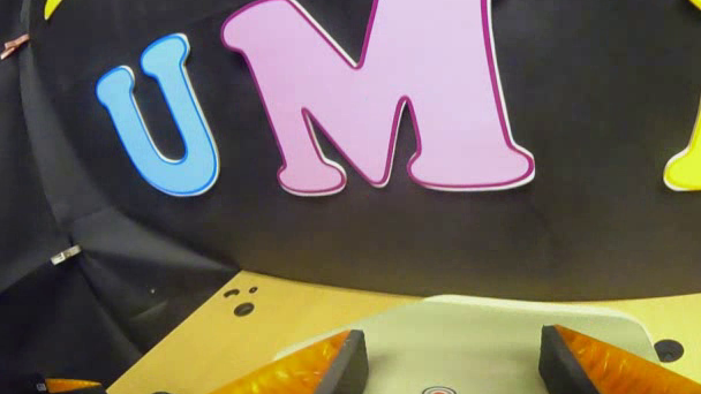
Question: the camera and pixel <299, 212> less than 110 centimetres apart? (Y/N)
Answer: Y

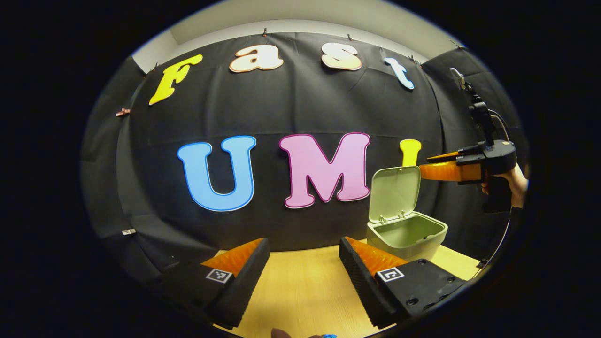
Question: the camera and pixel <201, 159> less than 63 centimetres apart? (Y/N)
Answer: Y

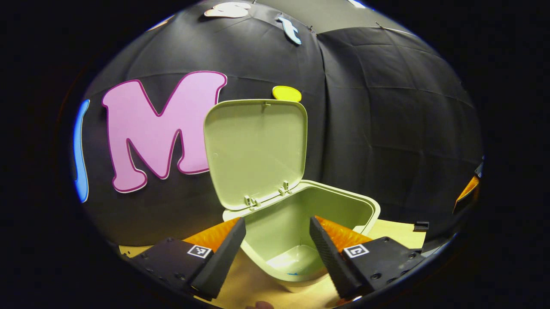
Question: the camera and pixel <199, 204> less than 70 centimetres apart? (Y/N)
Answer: Y

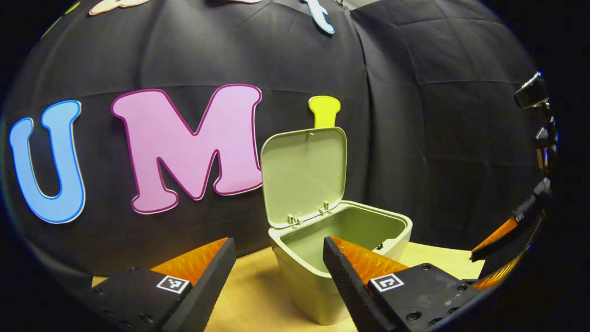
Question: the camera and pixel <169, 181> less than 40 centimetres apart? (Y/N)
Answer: Y

